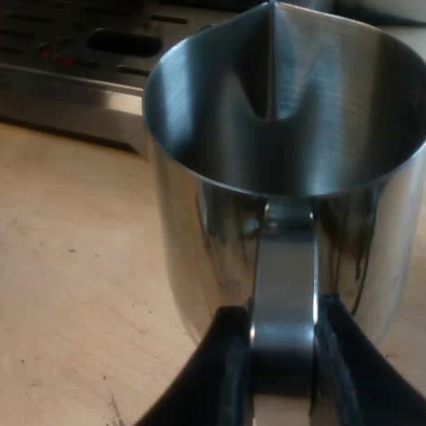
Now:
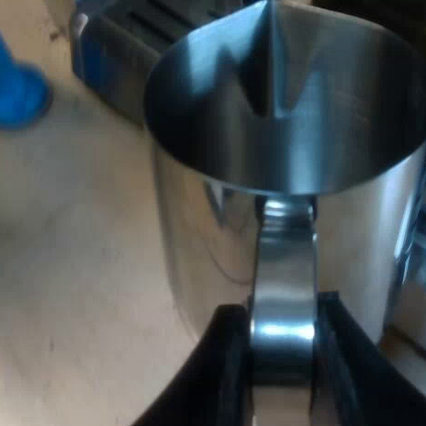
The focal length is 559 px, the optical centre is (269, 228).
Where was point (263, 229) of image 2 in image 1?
moved
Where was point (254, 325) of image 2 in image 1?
moved
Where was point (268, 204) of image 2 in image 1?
moved
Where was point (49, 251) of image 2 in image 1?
out of view
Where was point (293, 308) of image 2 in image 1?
moved
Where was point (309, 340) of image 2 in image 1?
moved
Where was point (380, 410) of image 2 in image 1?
on the gripper
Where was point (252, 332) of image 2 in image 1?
moved
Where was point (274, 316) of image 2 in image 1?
moved
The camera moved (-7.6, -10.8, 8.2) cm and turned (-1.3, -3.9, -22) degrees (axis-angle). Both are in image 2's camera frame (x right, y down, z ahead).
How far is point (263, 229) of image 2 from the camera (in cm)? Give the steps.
Match in image 1: it moved, so can't triangulate
Depth ≈ 12.4 cm
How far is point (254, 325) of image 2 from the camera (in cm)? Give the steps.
Match in image 1: it moved, so can't triangulate
Depth ≈ 10.3 cm
